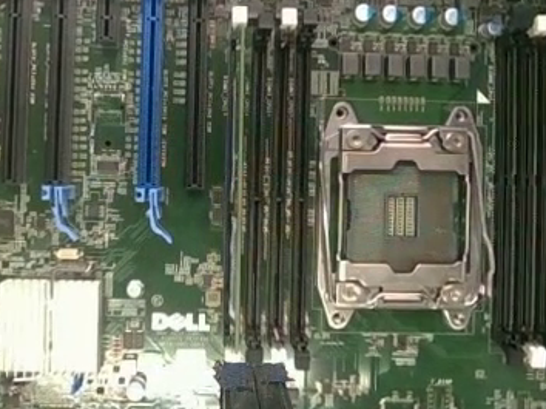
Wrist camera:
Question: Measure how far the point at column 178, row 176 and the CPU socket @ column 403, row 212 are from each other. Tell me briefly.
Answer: Close to 10.6 cm.

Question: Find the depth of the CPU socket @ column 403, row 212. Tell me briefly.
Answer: 28.9 cm, roughly.

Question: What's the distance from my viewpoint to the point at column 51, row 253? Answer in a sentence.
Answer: I'd say 27.4 cm.

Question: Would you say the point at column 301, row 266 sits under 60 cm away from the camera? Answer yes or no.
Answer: Yes

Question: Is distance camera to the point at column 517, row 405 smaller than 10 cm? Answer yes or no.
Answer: No

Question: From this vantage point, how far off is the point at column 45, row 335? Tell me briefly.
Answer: Roughly 26.8 cm from the viewpoint.

